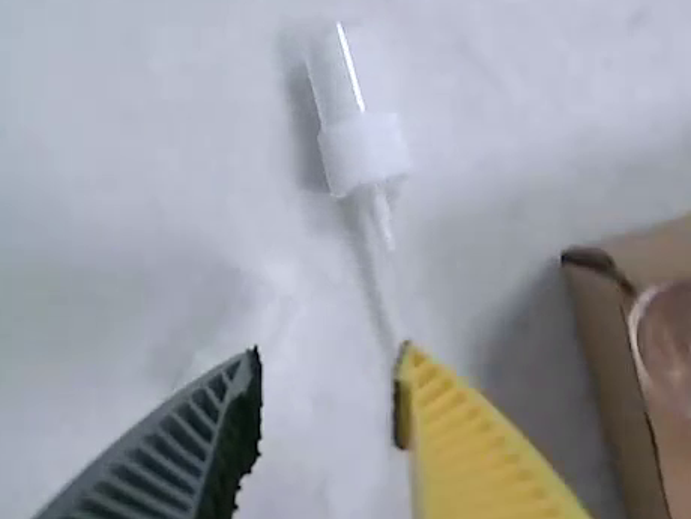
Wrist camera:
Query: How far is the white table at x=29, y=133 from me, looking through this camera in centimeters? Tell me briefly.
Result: Looks like 20.0 centimetres.
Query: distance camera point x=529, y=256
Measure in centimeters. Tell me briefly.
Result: Somewhere near 19.6 centimetres.
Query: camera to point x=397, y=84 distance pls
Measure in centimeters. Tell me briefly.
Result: 19.7 centimetres.
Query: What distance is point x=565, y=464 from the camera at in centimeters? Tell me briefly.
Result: 19.7 centimetres.
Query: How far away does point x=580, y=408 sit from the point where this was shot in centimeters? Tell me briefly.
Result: 19.6 centimetres.
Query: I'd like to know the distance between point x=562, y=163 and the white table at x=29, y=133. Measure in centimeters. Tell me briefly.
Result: About 15.6 centimetres.
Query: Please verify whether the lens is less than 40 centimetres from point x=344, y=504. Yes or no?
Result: Yes
